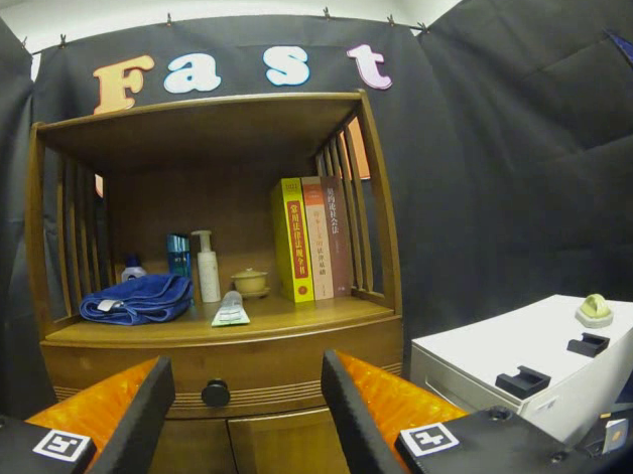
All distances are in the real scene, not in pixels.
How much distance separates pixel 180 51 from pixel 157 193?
859 millimetres

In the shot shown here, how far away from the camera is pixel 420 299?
4.224 feet

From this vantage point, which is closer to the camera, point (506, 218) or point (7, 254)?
point (7, 254)

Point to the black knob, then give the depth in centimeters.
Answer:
(215, 392), 44.6 centimeters

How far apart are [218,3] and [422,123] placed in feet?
4.29

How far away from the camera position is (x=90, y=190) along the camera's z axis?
0.74m

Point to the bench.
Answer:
(300, 317)

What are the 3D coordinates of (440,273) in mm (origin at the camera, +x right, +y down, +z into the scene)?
(527, 171, 1314)

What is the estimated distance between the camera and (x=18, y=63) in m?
0.81

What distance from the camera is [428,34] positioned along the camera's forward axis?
4.933ft

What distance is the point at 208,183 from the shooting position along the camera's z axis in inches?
35.70

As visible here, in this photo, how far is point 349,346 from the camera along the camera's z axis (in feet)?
1.79

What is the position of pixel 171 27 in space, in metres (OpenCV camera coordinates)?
(-0.619, -1.155, 1.155)

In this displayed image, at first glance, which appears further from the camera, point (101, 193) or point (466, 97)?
point (466, 97)

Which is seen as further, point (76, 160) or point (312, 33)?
point (312, 33)

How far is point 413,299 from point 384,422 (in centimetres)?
126.1

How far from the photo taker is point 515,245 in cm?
135.9

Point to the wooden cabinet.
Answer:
(219, 339)

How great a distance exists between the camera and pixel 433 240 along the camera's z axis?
1.32 m

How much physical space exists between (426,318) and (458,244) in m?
0.38
